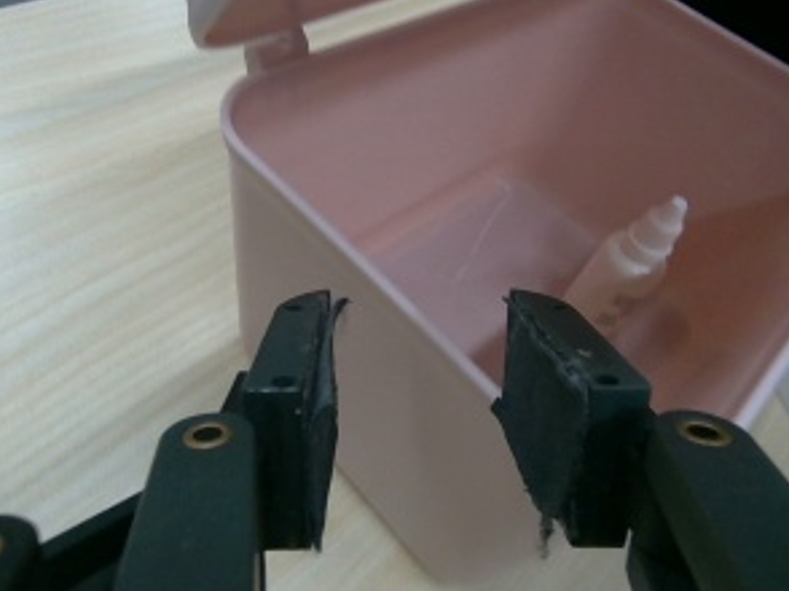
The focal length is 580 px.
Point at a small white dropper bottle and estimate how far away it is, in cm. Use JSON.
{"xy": [618, 278], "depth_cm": 26.2}
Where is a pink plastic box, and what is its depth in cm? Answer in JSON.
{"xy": [452, 146], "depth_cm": 30.0}
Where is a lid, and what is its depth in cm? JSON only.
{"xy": [248, 6], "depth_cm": 15.9}
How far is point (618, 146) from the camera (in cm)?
30.0
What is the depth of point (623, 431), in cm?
7.3
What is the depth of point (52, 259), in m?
0.272
